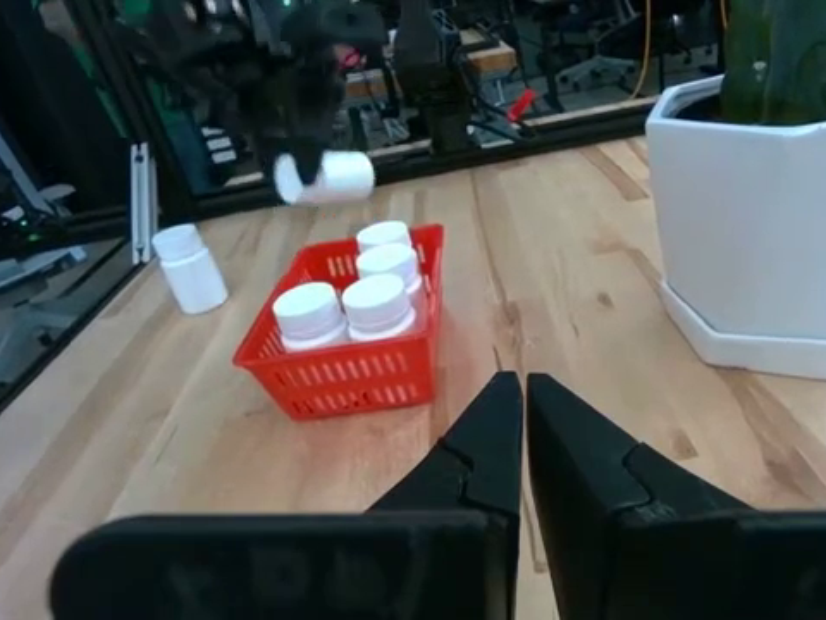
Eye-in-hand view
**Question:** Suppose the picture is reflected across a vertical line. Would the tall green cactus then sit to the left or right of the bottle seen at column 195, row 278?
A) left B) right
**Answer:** A) left

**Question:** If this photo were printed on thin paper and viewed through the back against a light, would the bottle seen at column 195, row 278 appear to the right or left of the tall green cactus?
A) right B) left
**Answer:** A) right

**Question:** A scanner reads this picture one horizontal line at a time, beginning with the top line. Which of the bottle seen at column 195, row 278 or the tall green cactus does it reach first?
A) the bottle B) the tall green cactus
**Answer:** B) the tall green cactus

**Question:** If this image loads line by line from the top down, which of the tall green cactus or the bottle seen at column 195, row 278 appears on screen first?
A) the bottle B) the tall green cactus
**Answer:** B) the tall green cactus

